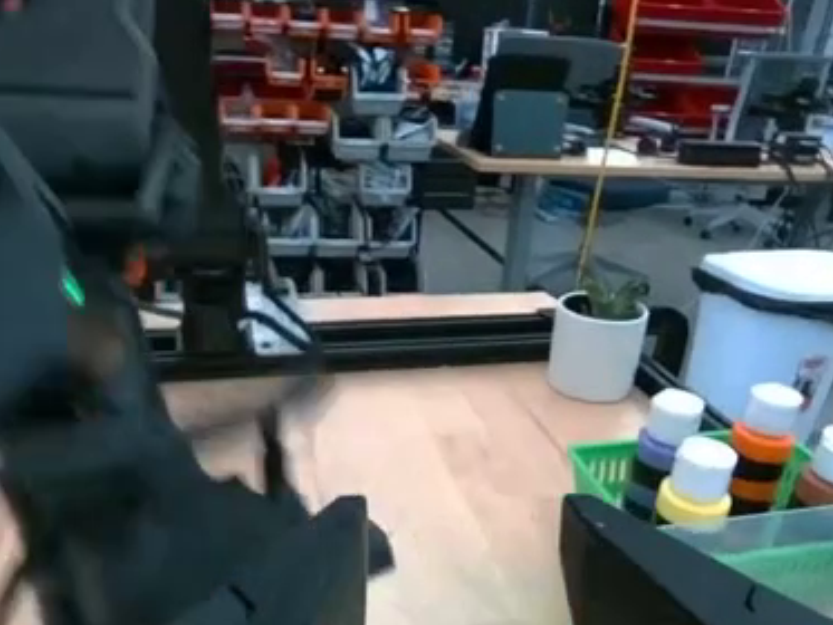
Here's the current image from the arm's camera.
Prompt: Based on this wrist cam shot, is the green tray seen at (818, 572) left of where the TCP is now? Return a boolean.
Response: false

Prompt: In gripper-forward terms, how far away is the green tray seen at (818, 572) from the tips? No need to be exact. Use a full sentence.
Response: Along the gripper's pointing direction, the green tray seen at (818, 572) lies ahead of the fingertips by 22 centimeters.

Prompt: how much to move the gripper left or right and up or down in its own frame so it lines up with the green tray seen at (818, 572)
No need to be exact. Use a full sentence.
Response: Aligning the claw with the green tray seen at (818, 572) in gripper coordinates takes 21 centimeters to the right and 16 centimeters down.

